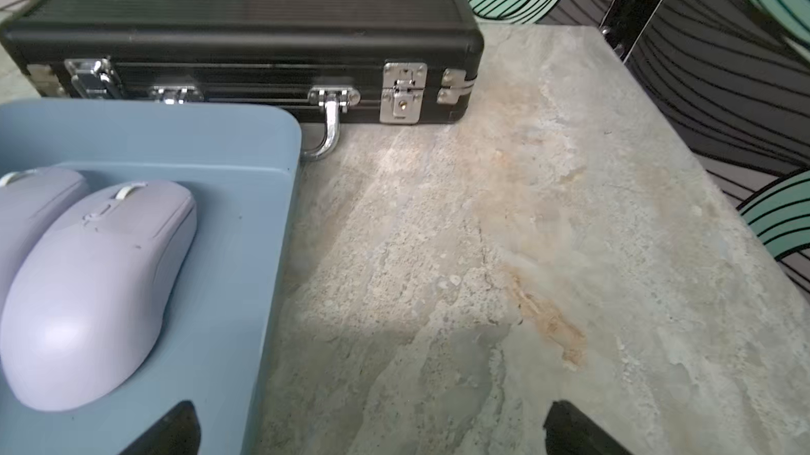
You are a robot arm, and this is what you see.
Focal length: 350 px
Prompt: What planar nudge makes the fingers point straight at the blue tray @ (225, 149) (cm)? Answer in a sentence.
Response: The planar move that aligns the end effector with the blue tray is 9.0 centimetres left and 3.1 centimetres up.

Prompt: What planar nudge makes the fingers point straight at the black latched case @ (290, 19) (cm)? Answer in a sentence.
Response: The planar move that aligns the end effector with the black latched case is 5.1 centimetres left and 10.0 centimetres up.

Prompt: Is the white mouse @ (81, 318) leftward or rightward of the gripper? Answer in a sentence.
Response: With respect to the fingers, the white mouse @ (81, 318) is located on the left.

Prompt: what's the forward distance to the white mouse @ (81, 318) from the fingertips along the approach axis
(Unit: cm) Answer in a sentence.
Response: Along where the gripper points, the separation between its tips and the white mouse @ (81, 318) is 5.0 centimetres.

